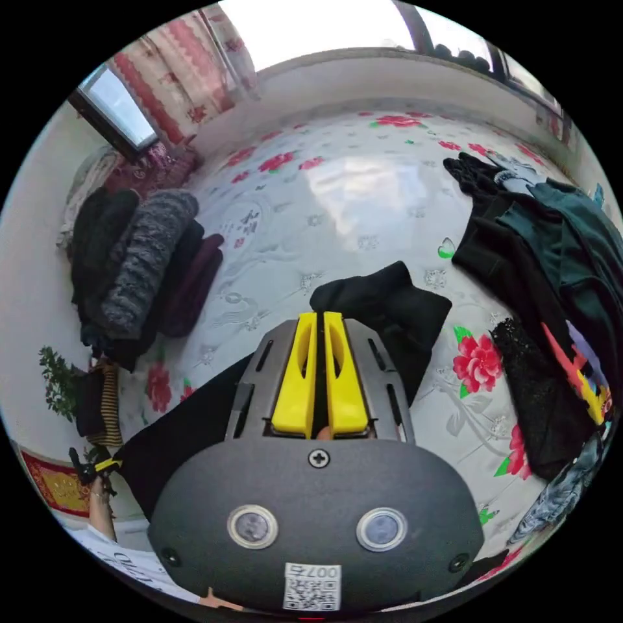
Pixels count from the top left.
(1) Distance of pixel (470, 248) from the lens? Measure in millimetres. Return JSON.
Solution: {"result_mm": 212}
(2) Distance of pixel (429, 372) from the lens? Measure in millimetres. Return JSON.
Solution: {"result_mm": 193}
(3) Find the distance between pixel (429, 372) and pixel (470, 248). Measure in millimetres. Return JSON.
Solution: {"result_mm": 208}
